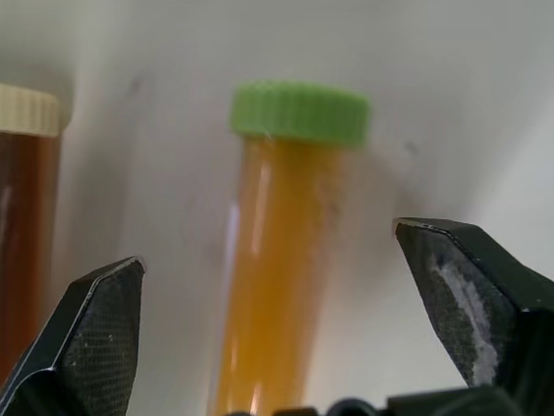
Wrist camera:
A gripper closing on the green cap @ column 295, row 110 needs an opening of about 1.2 centimetres.
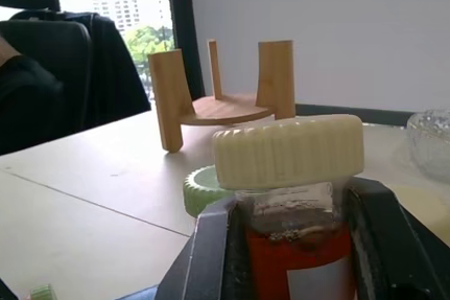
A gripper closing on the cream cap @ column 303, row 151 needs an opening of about 1.3 centimetres.
